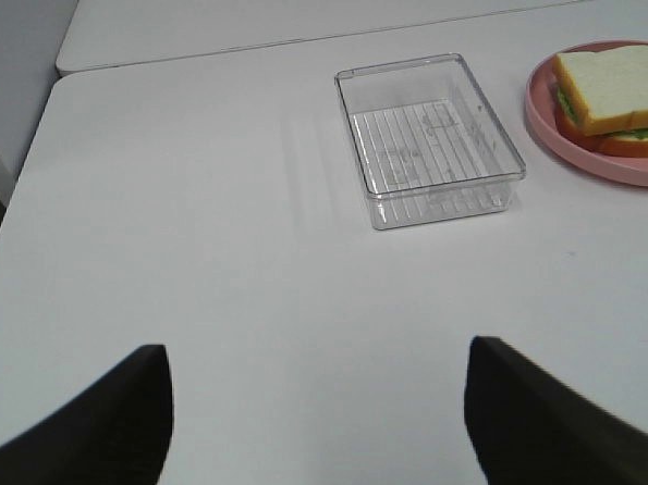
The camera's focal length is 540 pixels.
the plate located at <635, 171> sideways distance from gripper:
right by 27.9 cm
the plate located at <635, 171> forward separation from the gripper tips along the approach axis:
34.9 cm
